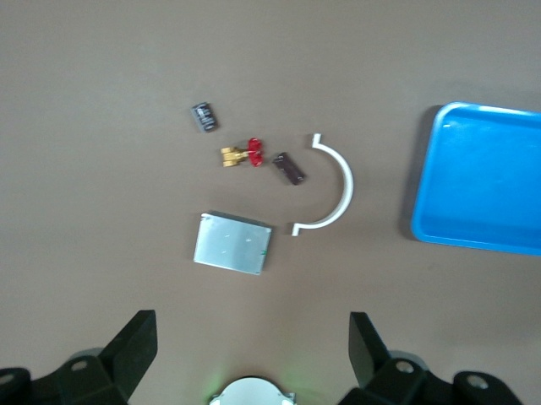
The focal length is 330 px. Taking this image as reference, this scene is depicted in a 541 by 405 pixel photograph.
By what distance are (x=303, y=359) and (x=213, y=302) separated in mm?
239

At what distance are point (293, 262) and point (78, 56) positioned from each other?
1.822 ft

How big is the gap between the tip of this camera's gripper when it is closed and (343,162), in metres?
0.48

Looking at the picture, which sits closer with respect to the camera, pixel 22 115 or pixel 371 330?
pixel 371 330

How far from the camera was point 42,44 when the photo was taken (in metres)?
0.58

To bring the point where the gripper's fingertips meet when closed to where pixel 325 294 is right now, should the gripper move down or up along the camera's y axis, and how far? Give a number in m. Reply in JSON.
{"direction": "down", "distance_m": 0.122}

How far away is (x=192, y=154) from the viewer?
62.2 centimetres

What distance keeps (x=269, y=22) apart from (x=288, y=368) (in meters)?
0.70

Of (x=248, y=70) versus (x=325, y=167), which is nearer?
(x=248, y=70)

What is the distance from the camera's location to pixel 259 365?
721 millimetres

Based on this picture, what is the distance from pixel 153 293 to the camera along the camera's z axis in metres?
0.68

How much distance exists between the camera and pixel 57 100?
1.961 ft

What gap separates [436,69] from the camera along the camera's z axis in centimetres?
59.3

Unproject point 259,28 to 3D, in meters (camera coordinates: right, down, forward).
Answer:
(-0.023, -0.315, 0.575)

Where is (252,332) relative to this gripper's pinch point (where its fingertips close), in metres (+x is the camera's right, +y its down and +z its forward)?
(-0.035, 0.211, 0.538)

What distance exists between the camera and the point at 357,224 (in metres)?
0.65

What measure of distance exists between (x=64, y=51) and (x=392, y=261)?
73.6 centimetres

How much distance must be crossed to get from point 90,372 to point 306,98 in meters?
0.57

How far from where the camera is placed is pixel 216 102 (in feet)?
1.97

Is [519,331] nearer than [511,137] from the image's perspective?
No

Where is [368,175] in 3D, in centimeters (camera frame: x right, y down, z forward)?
(18.5, -5.8, 63.3)

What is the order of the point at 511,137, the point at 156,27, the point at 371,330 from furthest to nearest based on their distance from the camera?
the point at 511,137 → the point at 156,27 → the point at 371,330

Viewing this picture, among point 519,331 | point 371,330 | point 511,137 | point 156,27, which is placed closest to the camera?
point 371,330

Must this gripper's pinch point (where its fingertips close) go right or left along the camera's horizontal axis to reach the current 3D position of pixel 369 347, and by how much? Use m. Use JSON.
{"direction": "right", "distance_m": 0.046}

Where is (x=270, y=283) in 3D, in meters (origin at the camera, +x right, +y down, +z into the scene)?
(-0.006, 0.160, 0.678)

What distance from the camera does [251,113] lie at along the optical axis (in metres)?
0.61

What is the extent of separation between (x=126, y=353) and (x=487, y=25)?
2.414 feet
